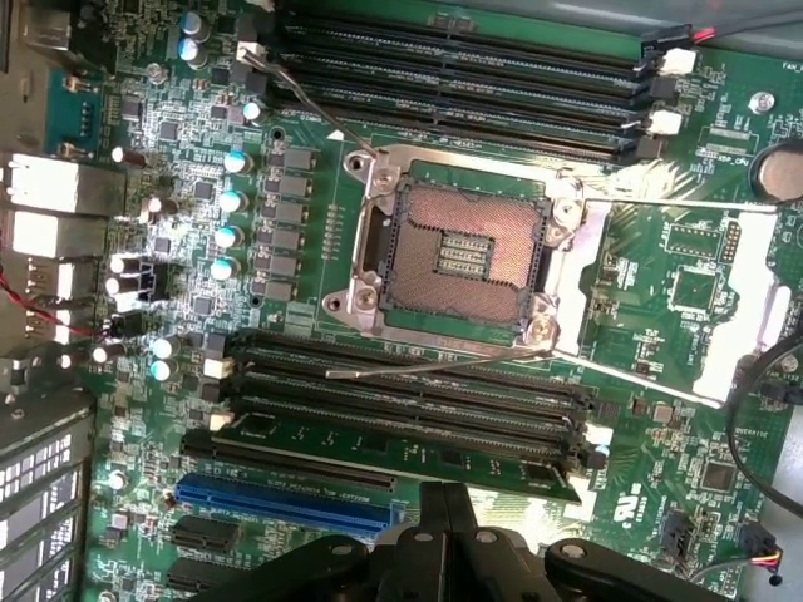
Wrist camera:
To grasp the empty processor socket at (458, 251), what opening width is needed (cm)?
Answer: Roughly 6cm.
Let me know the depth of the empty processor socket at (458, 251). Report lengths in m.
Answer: Looks like 0.20m.
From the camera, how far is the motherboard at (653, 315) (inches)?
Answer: I'd estimate 8in.
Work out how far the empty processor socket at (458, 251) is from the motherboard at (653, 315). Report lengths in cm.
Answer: Estimated: 8cm.
